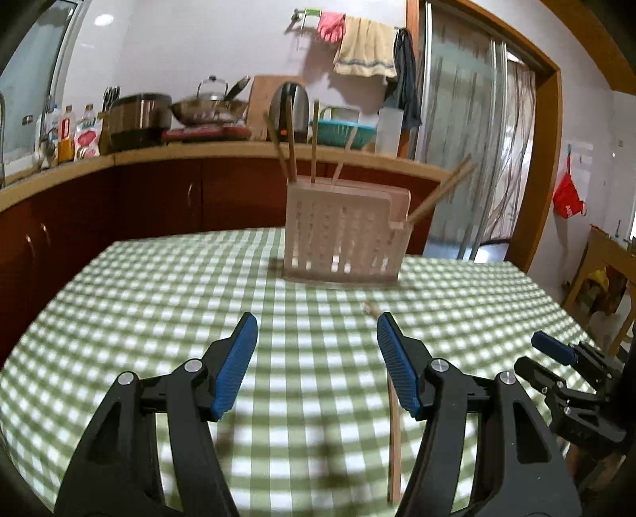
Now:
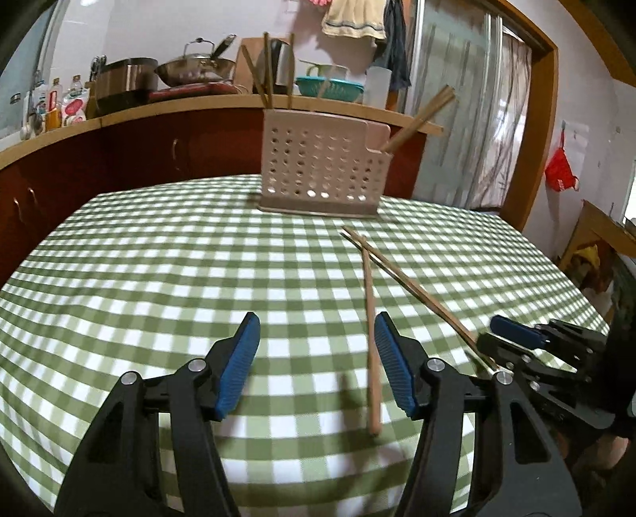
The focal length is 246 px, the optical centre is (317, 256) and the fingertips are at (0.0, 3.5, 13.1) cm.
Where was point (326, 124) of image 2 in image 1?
[350, 199]
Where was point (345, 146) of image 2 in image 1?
[369, 219]
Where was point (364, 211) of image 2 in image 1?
[384, 281]
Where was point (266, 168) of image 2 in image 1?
[290, 241]
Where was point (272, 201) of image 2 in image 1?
[296, 275]
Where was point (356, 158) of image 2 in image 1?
[379, 231]
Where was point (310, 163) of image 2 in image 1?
[333, 237]
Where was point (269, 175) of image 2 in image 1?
[293, 249]
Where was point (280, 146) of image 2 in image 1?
[304, 220]
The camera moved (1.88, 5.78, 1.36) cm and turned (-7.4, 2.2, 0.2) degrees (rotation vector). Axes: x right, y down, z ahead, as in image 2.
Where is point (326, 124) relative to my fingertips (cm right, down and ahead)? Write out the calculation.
Same point in image 1: (350, 199)
Lens distortion: too large to triangulate
Depth ~ 28.0 cm
Right of the camera ~ 1.0 cm
Down from the camera ~ -16.8 cm
Offset = (right, down, depth) - fingertips = (1.0, -16.8, 28.0) - (0.0, 3.5, 13.1) = (1.0, -20.3, 14.9) cm
Would closing now pinch that exact spot? no
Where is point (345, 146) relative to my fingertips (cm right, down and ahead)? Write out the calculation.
Same point in image 1: (369, 219)
Lens distortion: too large to triangulate
Depth ~ 30.0 cm
Right of the camera ~ 3.7 cm
Down from the camera ~ -14.6 cm
Offset = (right, down, depth) - fingertips = (3.7, -14.6, 30.0) - (0.0, 3.5, 13.1) = (3.7, -18.1, 16.9) cm
Would closing now pinch that exact spot? no
